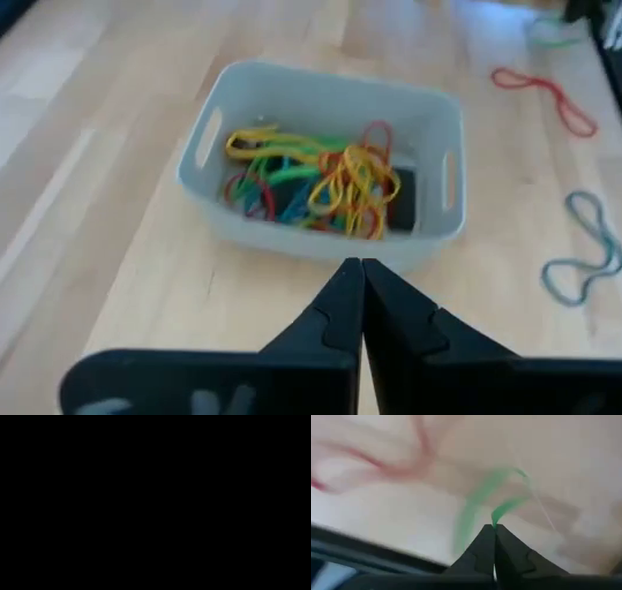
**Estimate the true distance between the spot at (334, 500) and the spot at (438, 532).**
0.077 m

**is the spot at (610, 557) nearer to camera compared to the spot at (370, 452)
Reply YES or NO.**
NO

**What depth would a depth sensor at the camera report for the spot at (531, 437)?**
0.123 m

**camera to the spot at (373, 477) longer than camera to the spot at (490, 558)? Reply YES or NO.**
YES

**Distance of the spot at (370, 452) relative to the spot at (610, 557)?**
0.214 m

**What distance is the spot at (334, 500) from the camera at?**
0.139 m

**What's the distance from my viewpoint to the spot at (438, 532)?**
0.154 m

